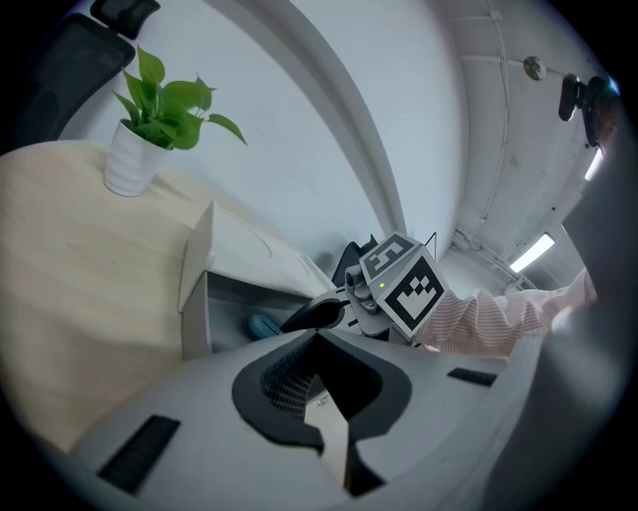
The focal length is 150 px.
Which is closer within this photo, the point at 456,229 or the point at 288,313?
the point at 288,313

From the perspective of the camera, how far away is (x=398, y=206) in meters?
1.137

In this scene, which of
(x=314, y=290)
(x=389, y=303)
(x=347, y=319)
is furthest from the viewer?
(x=314, y=290)

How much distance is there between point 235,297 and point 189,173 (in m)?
0.659

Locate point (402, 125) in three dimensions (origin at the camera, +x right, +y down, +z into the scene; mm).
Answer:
(518, -767, 683)

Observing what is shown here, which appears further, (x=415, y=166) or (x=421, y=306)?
(x=415, y=166)

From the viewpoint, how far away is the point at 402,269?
114 mm

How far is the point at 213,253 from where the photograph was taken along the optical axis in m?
0.119

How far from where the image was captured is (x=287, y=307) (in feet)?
0.866

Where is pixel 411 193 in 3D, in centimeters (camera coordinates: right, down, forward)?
(77.8, -48.2, 108.4)

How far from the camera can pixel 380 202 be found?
46.94 inches

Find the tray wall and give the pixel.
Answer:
(194,320)

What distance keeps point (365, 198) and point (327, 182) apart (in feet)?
1.239

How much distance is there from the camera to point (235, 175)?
23.62 inches

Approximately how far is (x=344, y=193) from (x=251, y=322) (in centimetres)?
97.2

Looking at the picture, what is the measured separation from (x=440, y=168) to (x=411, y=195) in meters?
0.574

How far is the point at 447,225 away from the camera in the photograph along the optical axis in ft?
6.979

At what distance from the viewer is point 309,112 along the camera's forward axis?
0.581 m
